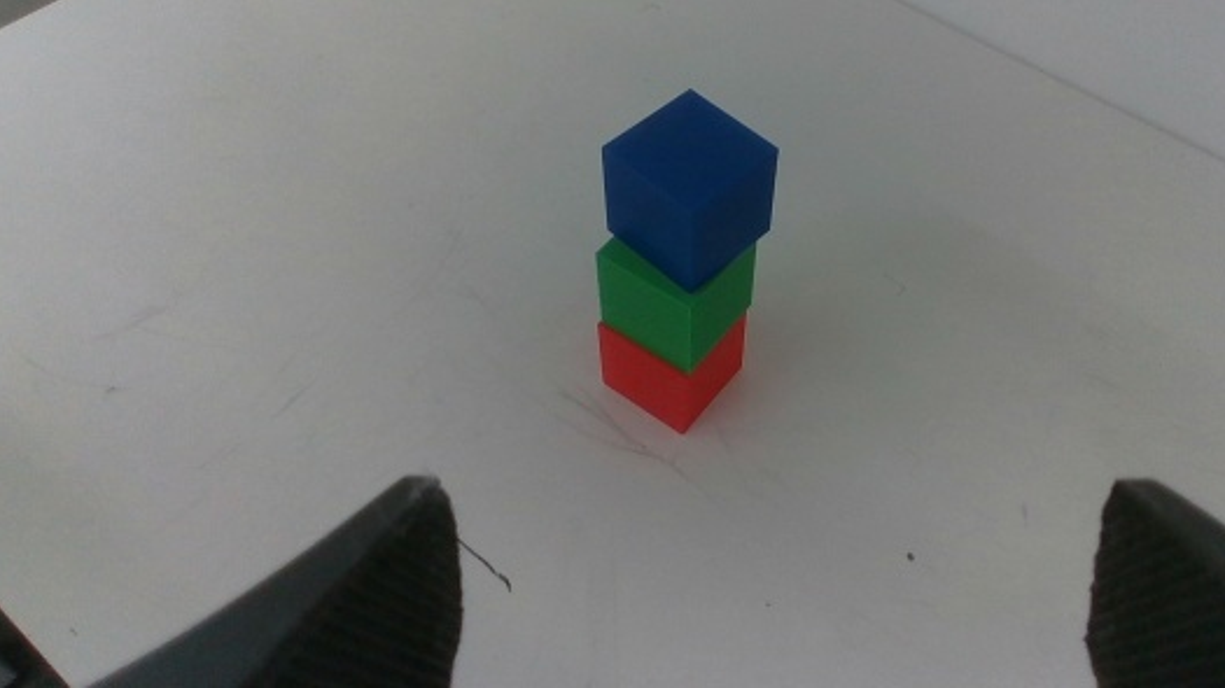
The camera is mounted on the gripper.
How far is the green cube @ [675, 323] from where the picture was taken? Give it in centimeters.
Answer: 44.7
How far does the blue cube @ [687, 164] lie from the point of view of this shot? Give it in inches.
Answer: 15.9
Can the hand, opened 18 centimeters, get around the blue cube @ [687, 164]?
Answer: Yes
